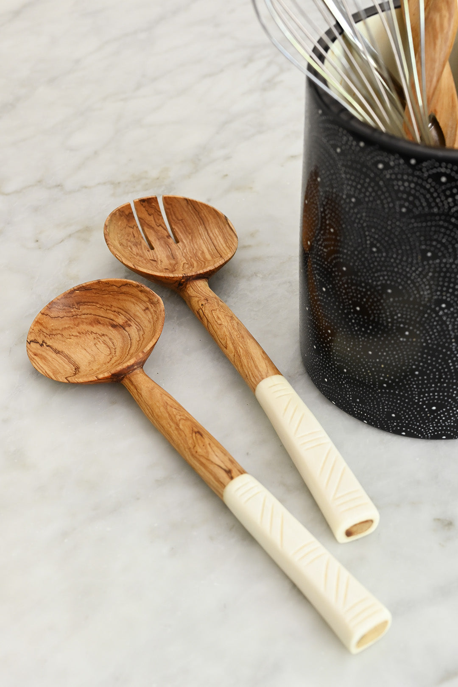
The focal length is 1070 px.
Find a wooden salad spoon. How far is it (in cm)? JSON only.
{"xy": [120, 356], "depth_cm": 53.9}
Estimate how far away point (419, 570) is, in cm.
46.6
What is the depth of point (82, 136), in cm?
70.9
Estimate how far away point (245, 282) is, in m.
0.596
